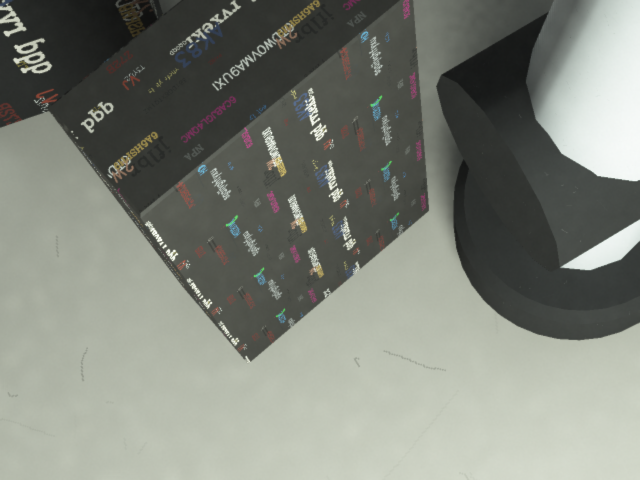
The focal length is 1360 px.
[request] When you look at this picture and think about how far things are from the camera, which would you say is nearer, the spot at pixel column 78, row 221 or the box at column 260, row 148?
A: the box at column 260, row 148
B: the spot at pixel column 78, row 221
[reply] A
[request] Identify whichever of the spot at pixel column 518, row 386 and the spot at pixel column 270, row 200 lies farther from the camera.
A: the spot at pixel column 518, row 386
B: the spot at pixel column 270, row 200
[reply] A
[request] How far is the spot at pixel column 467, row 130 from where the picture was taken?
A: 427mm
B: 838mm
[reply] A
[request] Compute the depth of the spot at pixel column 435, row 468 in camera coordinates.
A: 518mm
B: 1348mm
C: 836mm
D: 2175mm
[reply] A
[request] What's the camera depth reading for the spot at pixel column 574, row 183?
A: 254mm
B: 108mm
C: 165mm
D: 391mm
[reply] D
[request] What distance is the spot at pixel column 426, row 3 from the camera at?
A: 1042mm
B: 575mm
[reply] B
